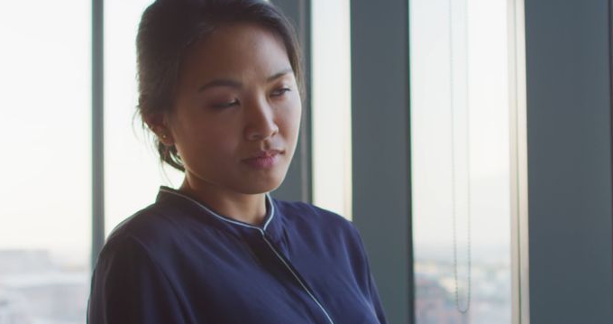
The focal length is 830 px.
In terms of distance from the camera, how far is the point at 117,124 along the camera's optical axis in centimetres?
441

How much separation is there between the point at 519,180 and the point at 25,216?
3688 millimetres

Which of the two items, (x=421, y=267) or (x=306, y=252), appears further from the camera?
(x=421, y=267)

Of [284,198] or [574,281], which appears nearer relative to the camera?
[574,281]

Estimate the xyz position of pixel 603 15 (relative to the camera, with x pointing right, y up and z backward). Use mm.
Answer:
(373, 184, -1020)

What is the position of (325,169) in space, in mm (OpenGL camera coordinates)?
(54, -20, -2298)

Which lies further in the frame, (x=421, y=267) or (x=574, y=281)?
(x=421, y=267)

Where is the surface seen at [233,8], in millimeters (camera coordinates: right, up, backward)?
(-79, 168, -923)

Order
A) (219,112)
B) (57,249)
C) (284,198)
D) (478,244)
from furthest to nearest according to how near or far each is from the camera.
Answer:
(57,249) > (284,198) > (478,244) > (219,112)

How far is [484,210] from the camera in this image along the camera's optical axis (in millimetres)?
1355

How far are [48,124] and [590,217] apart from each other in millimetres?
3764

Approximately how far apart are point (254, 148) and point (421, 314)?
0.93m

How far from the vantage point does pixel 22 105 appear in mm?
4333

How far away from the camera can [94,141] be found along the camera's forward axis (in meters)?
4.39

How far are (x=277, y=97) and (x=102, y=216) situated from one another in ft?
11.8

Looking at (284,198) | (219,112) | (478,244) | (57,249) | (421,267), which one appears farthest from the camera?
(57,249)

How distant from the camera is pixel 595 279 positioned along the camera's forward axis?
1009 millimetres

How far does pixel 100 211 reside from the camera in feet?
14.3

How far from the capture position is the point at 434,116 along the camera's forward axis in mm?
1674

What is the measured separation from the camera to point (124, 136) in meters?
4.40

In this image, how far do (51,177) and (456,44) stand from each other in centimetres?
329

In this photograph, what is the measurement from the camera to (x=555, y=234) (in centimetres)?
102

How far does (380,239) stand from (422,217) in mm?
103
